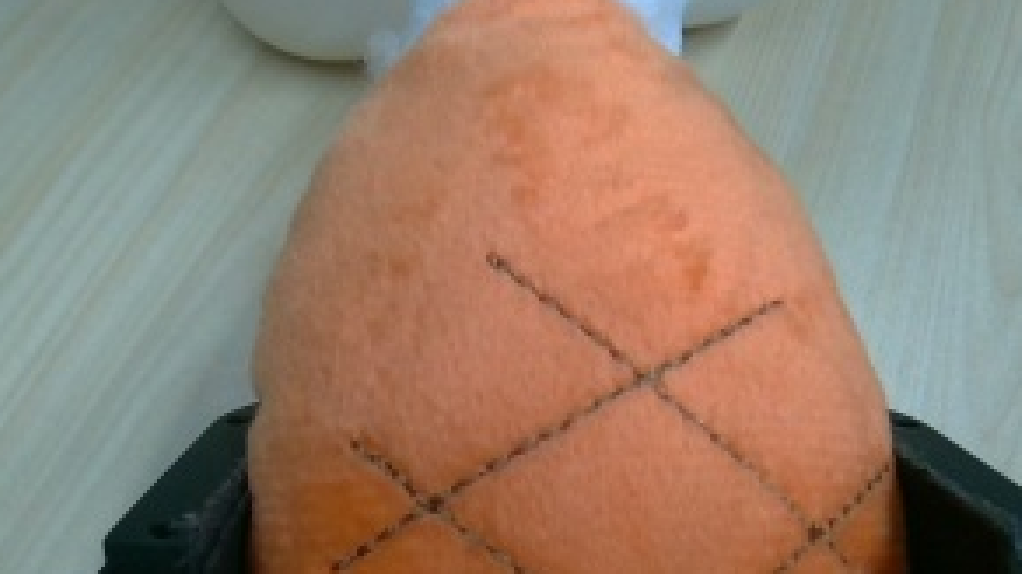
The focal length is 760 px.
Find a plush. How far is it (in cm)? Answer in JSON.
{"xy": [579, 554], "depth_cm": 6.4}
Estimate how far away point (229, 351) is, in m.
0.19
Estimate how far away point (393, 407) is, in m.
0.07
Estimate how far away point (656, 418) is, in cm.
6.6
